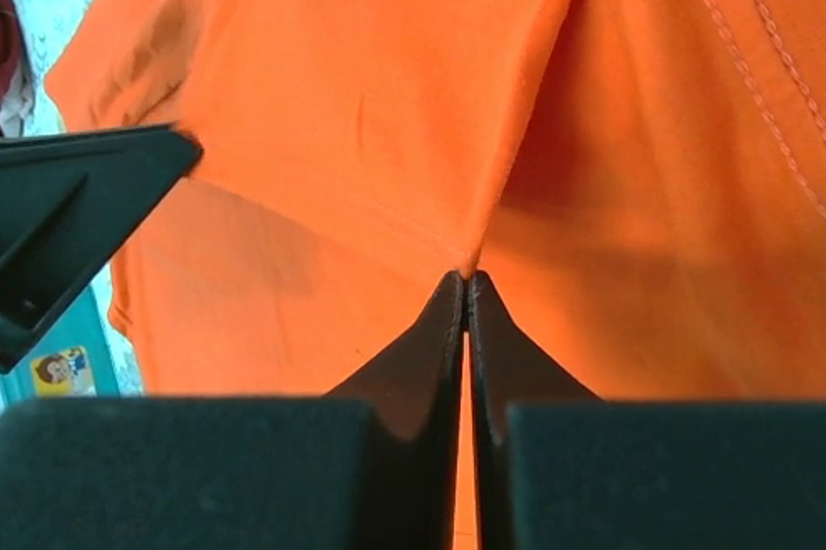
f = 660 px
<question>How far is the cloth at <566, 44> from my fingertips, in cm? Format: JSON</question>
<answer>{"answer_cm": 6.1}</answer>
